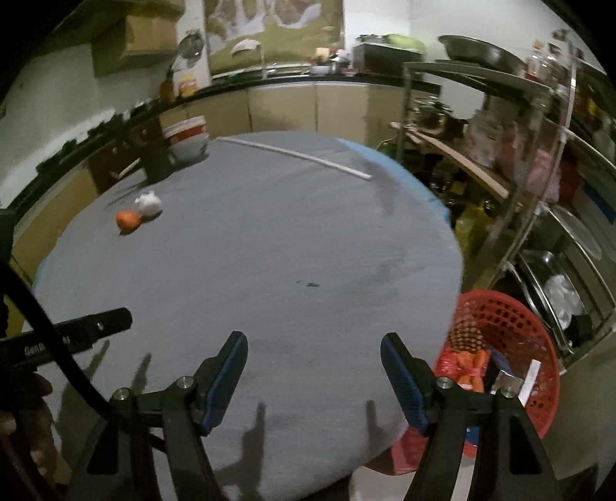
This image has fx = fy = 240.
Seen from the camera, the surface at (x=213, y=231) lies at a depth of 294 mm.
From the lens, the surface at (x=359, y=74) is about 1146 mm away.
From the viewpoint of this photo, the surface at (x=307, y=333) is 193 mm away.
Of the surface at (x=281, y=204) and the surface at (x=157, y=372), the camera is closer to the surface at (x=157, y=372).
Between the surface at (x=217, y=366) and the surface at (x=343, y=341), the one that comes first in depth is the surface at (x=217, y=366).
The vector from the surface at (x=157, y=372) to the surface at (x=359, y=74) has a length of 1763 mm.
